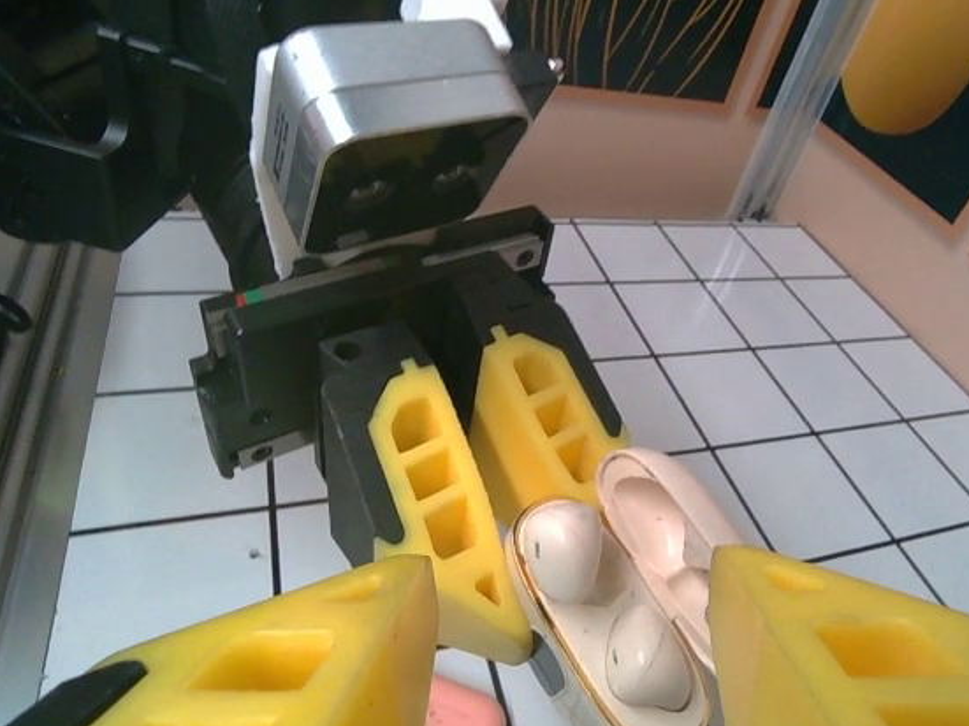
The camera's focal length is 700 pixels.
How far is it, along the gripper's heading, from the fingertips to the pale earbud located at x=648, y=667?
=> Approximately 1.4 cm.
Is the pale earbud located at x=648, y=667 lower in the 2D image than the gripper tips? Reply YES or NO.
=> YES.
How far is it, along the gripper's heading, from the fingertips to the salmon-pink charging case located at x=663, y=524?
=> Approximately 4.5 cm.
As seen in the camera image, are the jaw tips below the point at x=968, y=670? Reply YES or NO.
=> NO.
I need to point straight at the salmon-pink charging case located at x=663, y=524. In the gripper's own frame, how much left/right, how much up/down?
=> Right: 2.1 cm, down: 3.0 cm.
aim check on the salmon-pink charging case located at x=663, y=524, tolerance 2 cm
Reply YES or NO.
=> NO
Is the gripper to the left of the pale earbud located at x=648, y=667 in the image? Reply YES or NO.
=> YES
